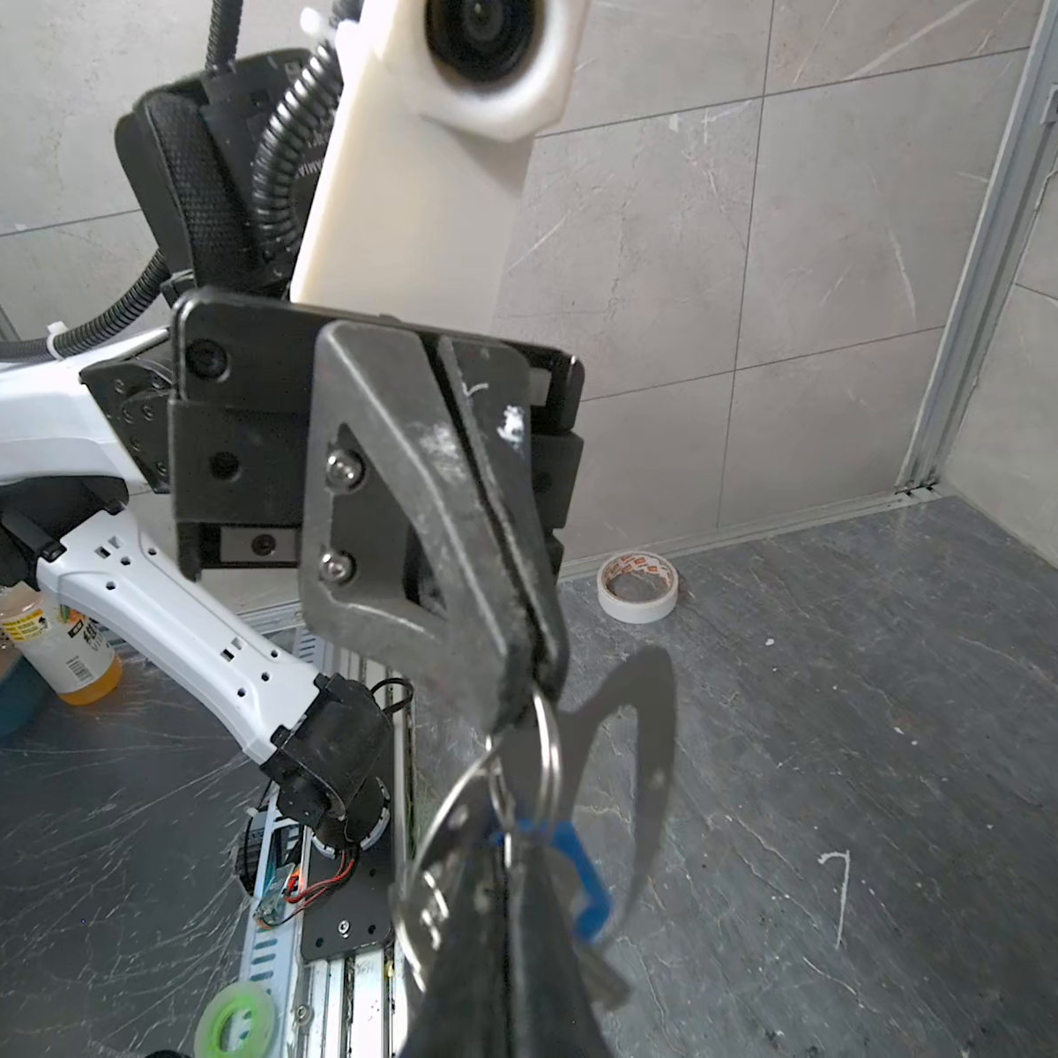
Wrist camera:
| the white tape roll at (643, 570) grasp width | 9 centimetres |
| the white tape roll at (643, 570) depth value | 70 centimetres |
